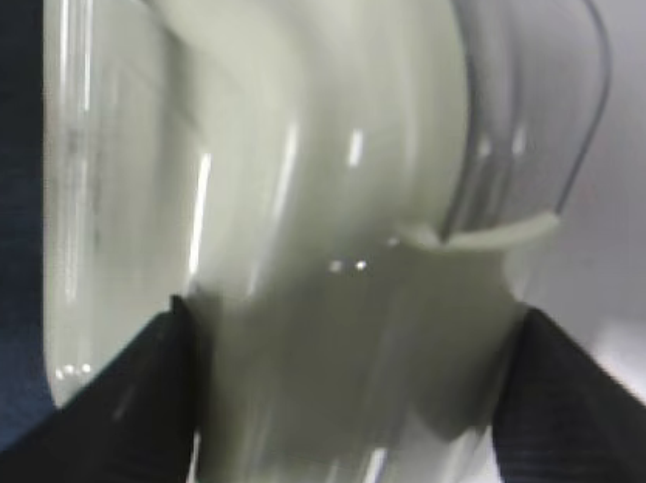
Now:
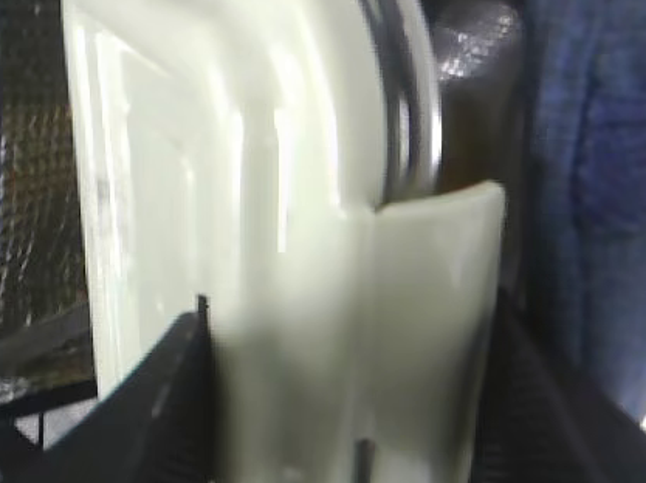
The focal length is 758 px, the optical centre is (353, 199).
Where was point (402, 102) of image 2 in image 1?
moved
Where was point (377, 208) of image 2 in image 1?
moved
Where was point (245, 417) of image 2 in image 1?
moved
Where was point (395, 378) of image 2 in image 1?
moved
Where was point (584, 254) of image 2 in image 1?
out of view
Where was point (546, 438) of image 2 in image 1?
on the gripper
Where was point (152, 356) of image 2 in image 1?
on the gripper
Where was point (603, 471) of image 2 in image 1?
on the gripper
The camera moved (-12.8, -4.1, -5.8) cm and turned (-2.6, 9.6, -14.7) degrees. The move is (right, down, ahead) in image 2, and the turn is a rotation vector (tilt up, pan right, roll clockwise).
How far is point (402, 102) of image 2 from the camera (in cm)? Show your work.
Match in image 1: it moved, so can't triangulate
Estimated depth: about 9.3 cm
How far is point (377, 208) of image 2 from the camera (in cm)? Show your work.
Match in image 1: it moved, so can't triangulate
Estimated depth: about 9.3 cm
